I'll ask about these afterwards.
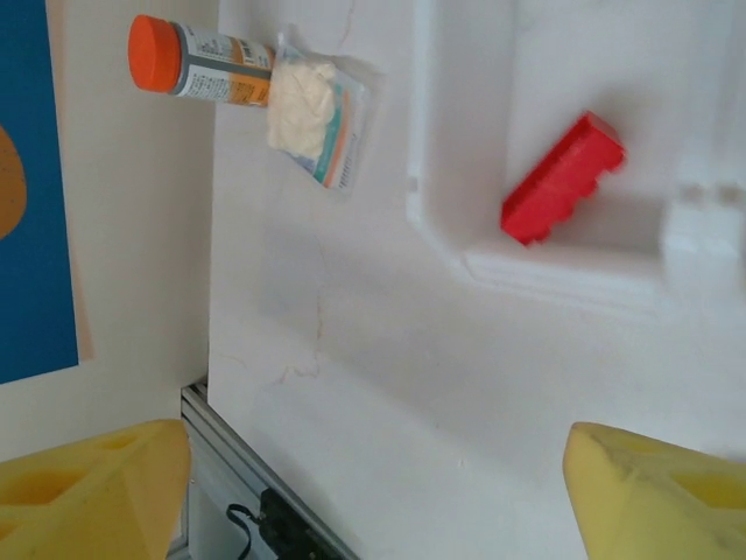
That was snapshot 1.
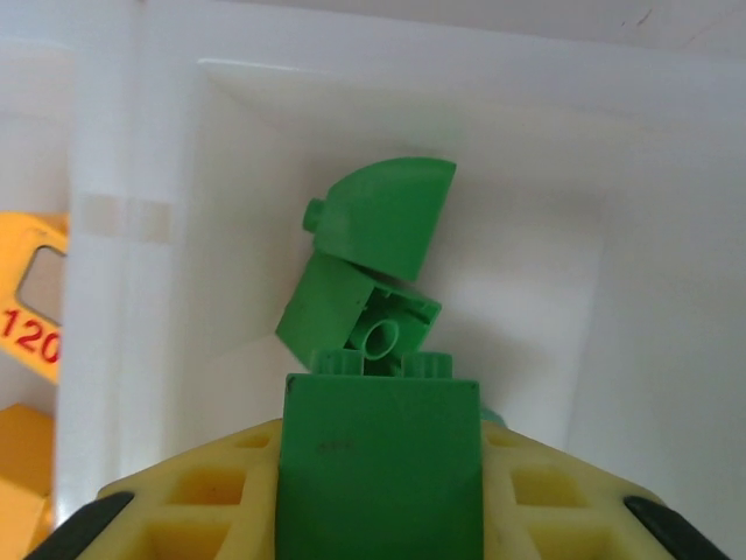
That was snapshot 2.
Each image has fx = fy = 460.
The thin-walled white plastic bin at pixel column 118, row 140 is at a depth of seven centimetres.
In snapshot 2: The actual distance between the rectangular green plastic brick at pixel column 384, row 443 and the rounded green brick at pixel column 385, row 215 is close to six centimetres.
